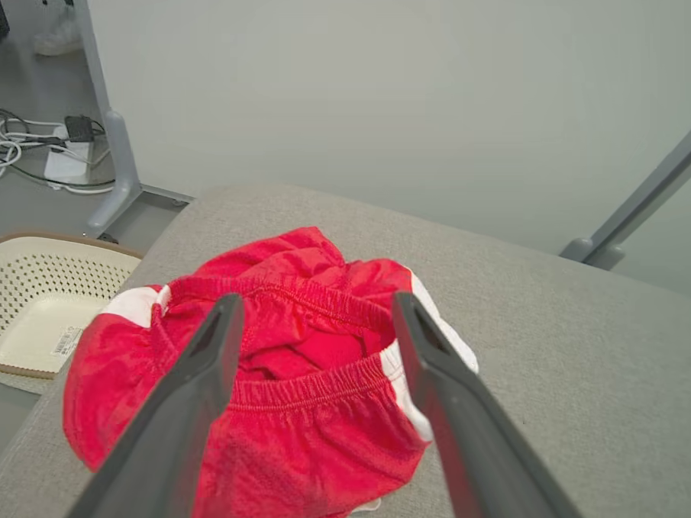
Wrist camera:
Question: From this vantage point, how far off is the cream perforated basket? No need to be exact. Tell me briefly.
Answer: It's 61 centimetres away.

